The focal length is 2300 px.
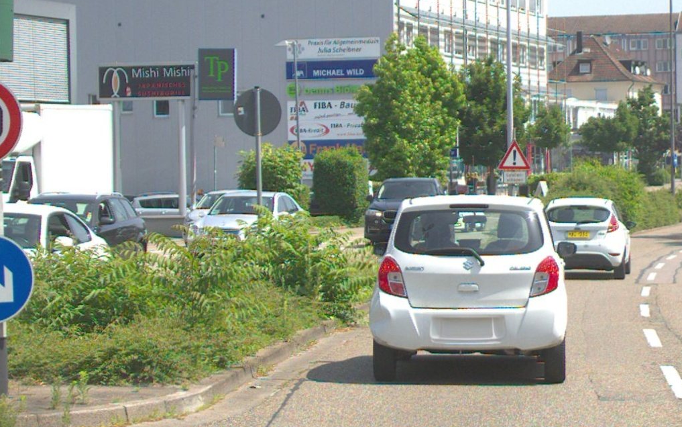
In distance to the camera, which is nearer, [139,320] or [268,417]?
[268,417]

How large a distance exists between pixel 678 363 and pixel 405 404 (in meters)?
5.06

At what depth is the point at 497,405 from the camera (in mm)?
17124

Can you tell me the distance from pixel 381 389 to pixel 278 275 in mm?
4236

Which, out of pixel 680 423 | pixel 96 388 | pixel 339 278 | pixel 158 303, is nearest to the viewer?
pixel 96 388

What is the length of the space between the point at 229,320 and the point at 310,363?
91.4 inches

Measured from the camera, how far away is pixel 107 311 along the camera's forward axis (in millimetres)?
18904

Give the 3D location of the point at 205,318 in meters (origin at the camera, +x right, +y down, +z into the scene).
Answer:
(-1.08, 0.83, 18.39)

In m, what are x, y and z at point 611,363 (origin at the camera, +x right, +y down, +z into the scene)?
(2.49, 1.37, 21.13)

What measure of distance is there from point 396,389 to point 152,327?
201 centimetres

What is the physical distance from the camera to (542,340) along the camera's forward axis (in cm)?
1791

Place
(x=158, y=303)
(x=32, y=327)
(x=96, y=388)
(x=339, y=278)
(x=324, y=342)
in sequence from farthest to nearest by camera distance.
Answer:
(x=339, y=278) → (x=324, y=342) → (x=158, y=303) → (x=32, y=327) → (x=96, y=388)

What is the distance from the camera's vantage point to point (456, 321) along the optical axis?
18.0 m

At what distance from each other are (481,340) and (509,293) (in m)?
0.46

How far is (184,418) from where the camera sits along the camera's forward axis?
15.5 m

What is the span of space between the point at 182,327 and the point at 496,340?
2.52 m

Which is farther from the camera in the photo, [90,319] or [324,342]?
[324,342]

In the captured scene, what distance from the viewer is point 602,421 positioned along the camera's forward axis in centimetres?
1579

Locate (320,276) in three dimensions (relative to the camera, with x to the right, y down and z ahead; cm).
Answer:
(-23, 73, 2652)

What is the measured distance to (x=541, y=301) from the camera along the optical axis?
59.0 feet

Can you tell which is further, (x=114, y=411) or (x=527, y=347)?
(x=527, y=347)

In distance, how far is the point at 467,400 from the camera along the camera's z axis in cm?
1738

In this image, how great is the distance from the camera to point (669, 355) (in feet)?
72.5
